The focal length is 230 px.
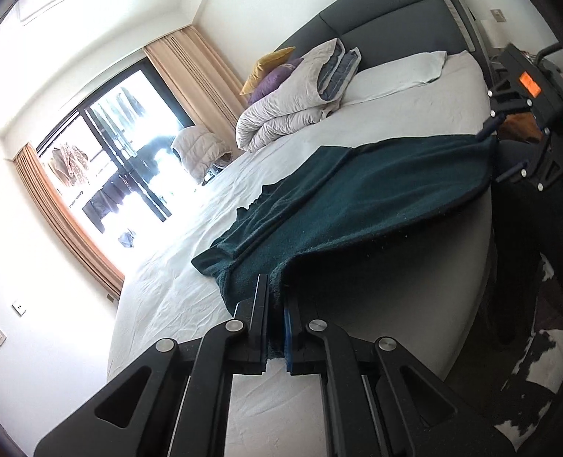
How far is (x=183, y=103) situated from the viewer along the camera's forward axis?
2.21 metres

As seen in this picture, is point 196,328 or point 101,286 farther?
point 101,286

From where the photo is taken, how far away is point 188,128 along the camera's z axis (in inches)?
86.42

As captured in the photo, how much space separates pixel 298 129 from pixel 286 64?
545 mm

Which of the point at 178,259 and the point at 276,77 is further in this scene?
the point at 276,77

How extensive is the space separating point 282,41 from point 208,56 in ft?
3.85

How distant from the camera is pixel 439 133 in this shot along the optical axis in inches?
14.52

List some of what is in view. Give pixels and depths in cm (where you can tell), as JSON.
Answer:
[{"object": "dark headboard", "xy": [391, 24]}, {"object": "dark green fleece garment", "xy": [355, 199], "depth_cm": 33.7}, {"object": "folded grey duvet", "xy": [292, 100], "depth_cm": 111.2}, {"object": "black-and-white rug", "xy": [530, 381]}, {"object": "white sheet", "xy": [194, 279], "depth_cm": 47.0}]

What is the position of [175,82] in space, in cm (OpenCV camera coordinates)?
(-124.2, -171.5, 204.2)

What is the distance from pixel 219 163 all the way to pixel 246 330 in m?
2.59

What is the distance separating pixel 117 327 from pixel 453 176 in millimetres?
917

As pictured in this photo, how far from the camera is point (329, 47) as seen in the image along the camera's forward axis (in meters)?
1.15

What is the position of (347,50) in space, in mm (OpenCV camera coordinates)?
(491, -1276, 1200)

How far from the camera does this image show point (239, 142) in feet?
5.42

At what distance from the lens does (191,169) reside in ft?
7.28

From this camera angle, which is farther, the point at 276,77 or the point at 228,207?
the point at 276,77

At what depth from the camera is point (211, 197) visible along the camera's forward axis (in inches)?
46.16

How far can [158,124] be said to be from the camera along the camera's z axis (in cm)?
265.4
